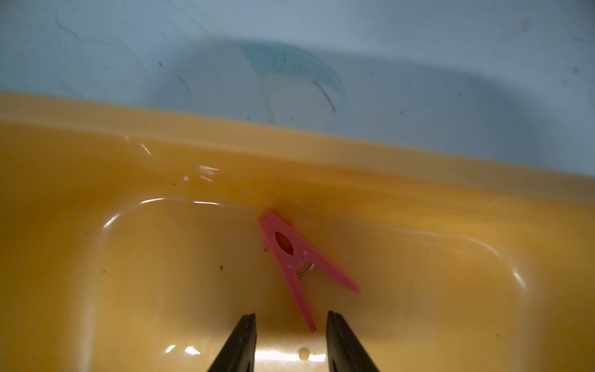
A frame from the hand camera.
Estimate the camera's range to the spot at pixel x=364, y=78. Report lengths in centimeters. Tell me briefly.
Close to 10.6 centimeters.
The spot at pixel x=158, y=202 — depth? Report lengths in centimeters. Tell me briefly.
That's 10.0 centimeters.
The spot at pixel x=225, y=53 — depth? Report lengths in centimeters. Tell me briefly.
The camera is 10.4 centimeters from the spot at pixel x=225, y=53.
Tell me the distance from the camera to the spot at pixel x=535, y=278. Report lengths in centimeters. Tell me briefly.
Around 10.3 centimeters.
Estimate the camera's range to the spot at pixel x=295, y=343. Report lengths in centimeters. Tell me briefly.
Roughly 10.4 centimeters from the viewpoint.
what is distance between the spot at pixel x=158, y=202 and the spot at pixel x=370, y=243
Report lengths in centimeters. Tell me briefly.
It comes to 10.4 centimeters.
